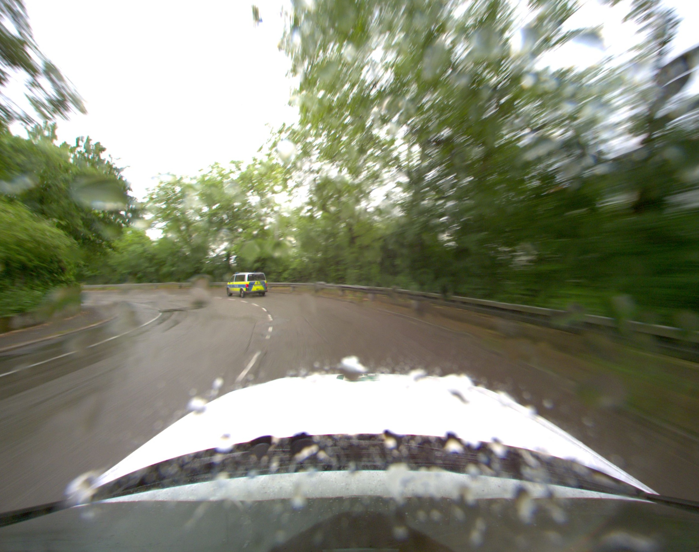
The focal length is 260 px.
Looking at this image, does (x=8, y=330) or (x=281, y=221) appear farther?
(x=281, y=221)

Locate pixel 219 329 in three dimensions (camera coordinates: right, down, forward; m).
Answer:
(-4.32, 1.73, 8.37)

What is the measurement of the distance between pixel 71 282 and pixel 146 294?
58.5 feet

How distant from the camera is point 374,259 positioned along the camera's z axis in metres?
17.2

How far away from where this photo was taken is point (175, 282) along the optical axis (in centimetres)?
3346

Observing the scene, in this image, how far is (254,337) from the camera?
22.7 ft

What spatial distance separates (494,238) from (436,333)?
4072 mm

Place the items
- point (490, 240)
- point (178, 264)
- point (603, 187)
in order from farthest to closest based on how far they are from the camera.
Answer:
point (178, 264) > point (490, 240) > point (603, 187)

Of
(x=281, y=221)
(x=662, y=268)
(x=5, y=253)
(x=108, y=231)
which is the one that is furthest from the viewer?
(x=281, y=221)

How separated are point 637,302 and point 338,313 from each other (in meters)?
8.01

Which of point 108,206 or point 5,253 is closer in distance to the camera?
point 5,253

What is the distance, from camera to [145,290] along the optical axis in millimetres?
33648

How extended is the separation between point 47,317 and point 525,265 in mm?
17808

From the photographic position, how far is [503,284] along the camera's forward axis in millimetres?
8106

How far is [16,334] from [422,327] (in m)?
12.4

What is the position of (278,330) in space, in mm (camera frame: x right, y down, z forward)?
(-2207, 1607, 7599)

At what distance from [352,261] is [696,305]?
52.9 ft

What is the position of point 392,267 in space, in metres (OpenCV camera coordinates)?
(2.24, -0.42, 15.50)

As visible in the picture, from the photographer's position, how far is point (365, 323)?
799 centimetres

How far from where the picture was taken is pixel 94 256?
18.3 metres

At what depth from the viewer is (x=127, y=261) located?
36.7 m

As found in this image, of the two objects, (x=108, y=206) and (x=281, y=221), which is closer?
(x=108, y=206)

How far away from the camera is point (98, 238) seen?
19.1 m
